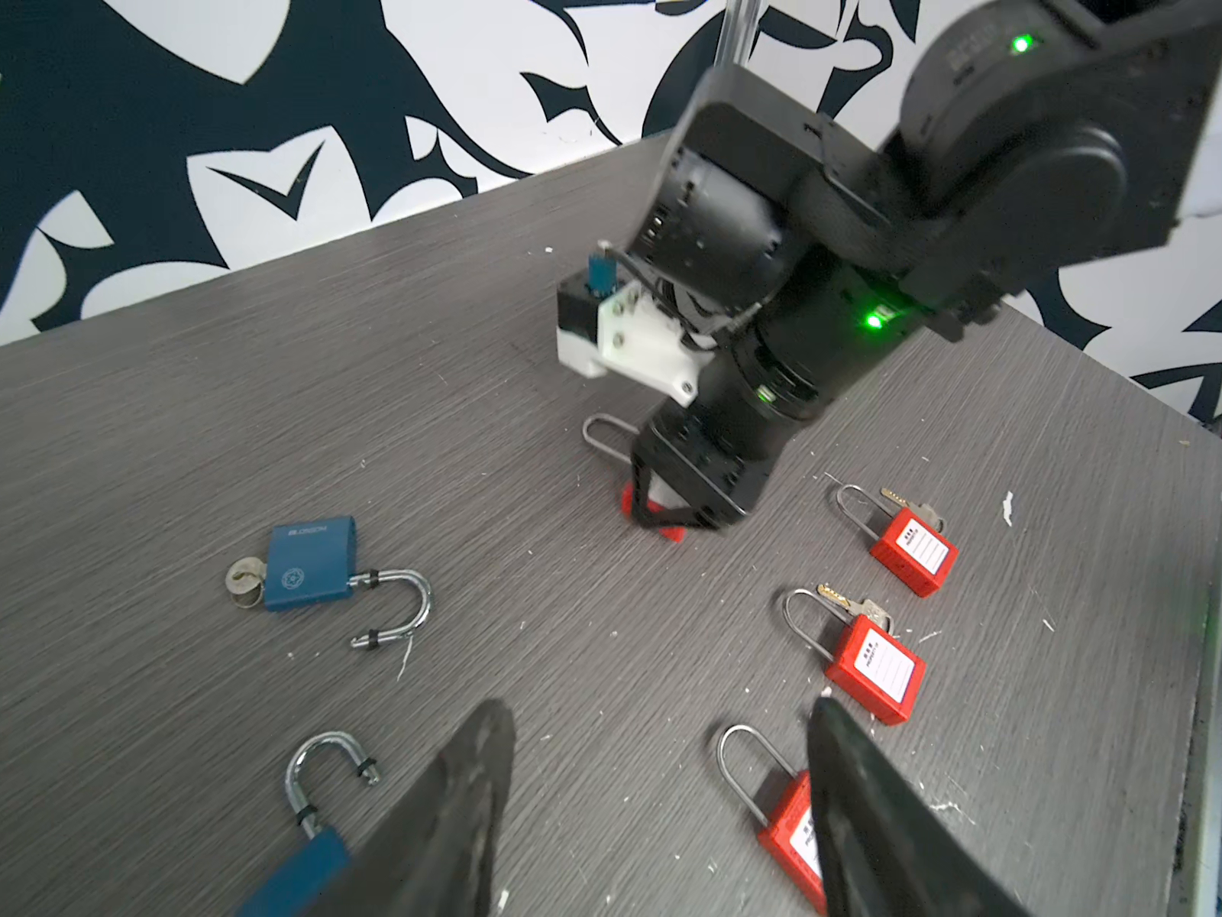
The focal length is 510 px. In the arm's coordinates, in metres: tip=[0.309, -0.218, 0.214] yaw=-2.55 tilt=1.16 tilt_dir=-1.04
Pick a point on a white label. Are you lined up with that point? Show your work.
White label: pixel (881, 663)
Going straight down, the gripper lands at: (584, 832)
Gap right in the image ≈ 0.169 m
Gap up in the image ≈ 0.076 m
Image right, in the arm's axes = (cos(yaw), sin(yaw)) = (cos(-2.55), sin(-2.55)) = (-0.830, -0.558)
Image up, in the arm's axes = (-sin(yaw), cos(yaw)) = (0.558, -0.830)
Move = gap right × image right + gap up × image up = 0.169 × (-0.830, -0.558) + 0.076 × (0.558, -0.830) = (-0.098, -0.157) m
Goal = tip + move = (0.309, -0.218) + (-0.098, -0.157) = (0.211, -0.375) m
Distance to move = √((-0.098)² + (-0.157)²) = 0.185 m
Lined up (within 0.02 m)? 0.185 ≥ 0.02, so no
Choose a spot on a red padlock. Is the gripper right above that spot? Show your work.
Red padlock: pixel (912, 549)
Going straight down, the gripper lands at: (584, 832)
Gap right in the image ≈ 0.214 m
Gap up in the image ≈ 0.149 m
Image right, in the arm's axes = (cos(yaw), sin(yaw)) = (cos(-2.55), sin(-2.55)) = (-0.830, -0.558)
Image up, in the arm's axes = (-sin(yaw), cos(yaw)) = (0.558, -0.830)
Move = gap right × image right + gap up × image up = 0.214 × (-0.830, -0.558) + 0.149 × (0.558, -0.830) = (-0.094, -0.243) m
Goal = tip + move = (0.309, -0.218) + (-0.094, -0.243) = (0.215, -0.461) m
Distance to move = √((-0.094)² + (-0.243)²) = 0.261 m
Lined up (within 0.02 m)? 0.261 ≥ 0.02, so no
